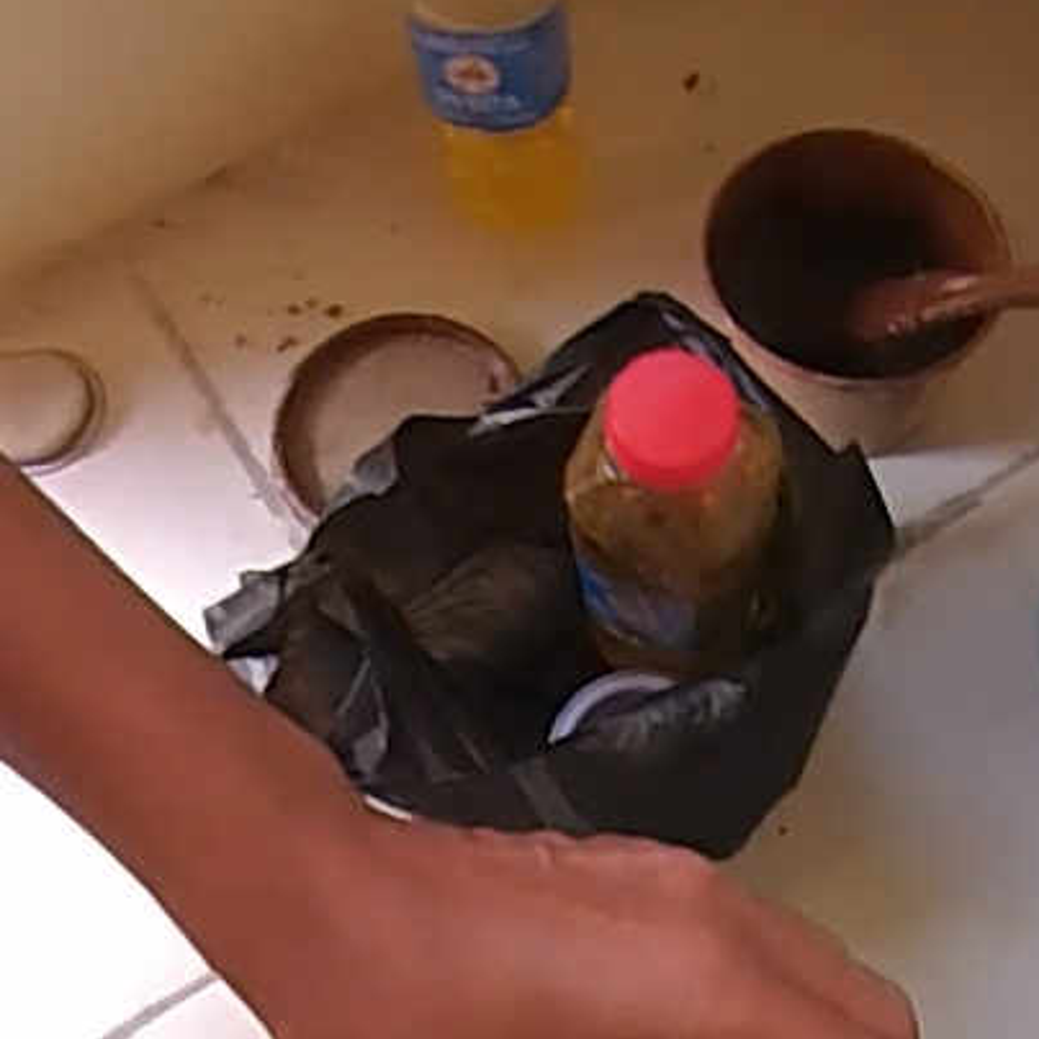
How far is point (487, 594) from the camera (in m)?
0.380
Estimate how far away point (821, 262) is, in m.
0.475
